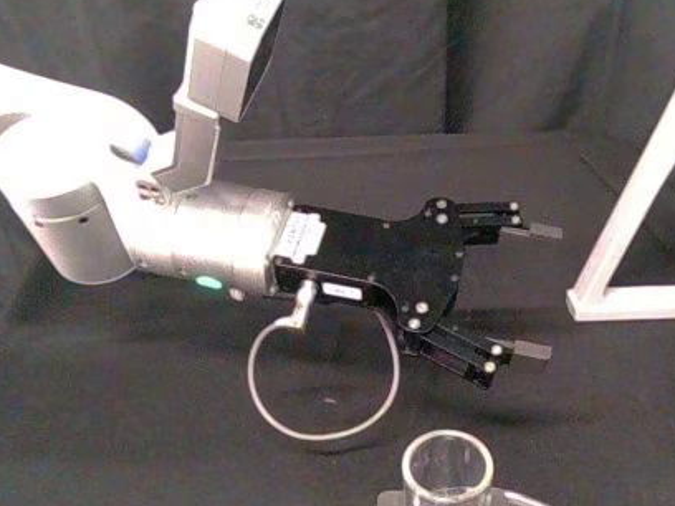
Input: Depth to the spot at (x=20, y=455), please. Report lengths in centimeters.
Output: approximately 39 cm
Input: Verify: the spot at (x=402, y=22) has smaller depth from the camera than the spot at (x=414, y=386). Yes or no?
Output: no
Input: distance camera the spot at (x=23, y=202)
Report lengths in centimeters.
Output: approximately 34 cm
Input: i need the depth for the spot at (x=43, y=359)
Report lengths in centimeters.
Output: approximately 46 cm
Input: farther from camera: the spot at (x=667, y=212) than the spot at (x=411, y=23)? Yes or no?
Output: no
